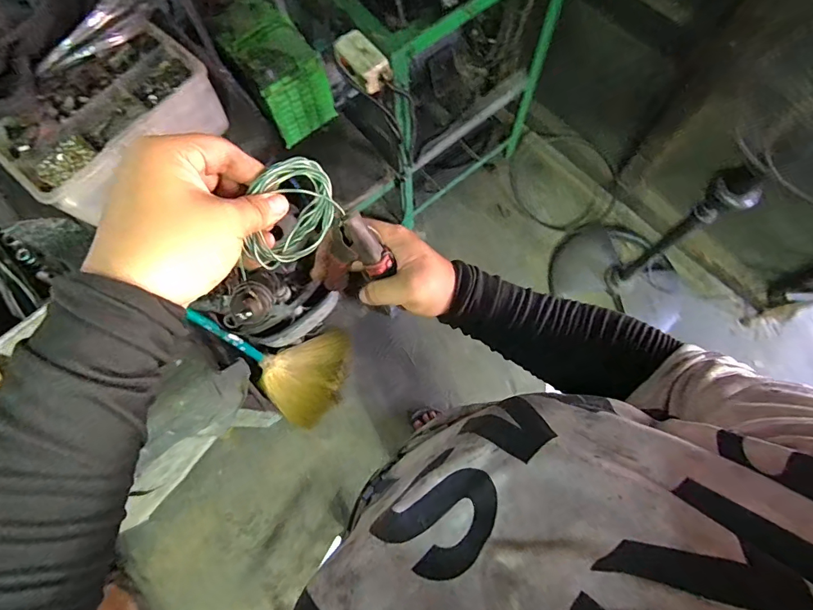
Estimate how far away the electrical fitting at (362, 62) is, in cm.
84.8
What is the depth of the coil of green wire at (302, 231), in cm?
27.9
